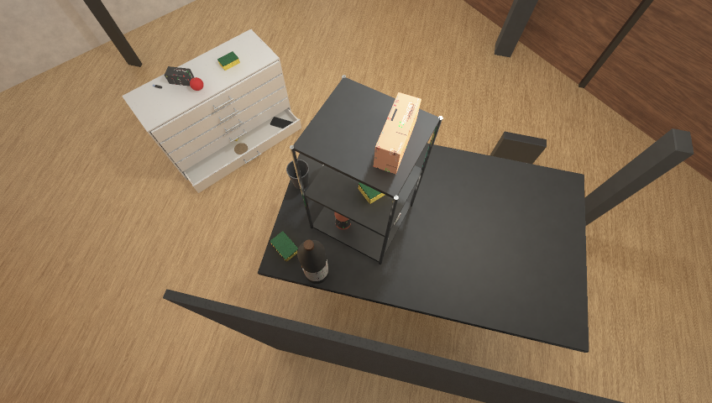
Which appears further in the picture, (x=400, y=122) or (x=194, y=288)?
(x=194, y=288)

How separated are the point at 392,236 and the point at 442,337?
0.961 m

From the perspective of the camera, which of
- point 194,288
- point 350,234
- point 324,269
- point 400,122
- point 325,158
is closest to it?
point 400,122

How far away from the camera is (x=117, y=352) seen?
81.05 inches

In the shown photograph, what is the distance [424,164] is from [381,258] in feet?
1.190

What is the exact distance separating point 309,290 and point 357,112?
143.3 cm

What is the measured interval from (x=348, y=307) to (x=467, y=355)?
2.274 feet

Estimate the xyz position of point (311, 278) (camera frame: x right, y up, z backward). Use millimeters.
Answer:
(-156, -266, -1322)

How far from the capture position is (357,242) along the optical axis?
144.6 cm

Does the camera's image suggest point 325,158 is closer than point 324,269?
Yes

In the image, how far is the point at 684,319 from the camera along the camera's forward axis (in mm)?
2167

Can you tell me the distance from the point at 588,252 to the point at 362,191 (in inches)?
72.02

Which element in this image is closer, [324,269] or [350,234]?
[324,269]

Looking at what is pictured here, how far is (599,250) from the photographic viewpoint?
2337 millimetres

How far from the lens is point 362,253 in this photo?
4.703ft

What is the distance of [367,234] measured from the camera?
1460 mm

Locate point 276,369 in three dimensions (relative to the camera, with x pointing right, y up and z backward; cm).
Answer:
(-42.3, -89.7, -203.0)

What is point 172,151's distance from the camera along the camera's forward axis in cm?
223.4

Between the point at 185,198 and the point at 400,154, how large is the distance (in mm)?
1992

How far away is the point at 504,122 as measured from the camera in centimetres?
274.4

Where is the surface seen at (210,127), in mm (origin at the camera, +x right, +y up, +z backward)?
(-872, 445, -2283)

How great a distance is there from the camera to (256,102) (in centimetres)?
239.5

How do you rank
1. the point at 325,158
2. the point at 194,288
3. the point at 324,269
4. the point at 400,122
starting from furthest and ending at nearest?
1. the point at 194,288
2. the point at 324,269
3. the point at 325,158
4. the point at 400,122
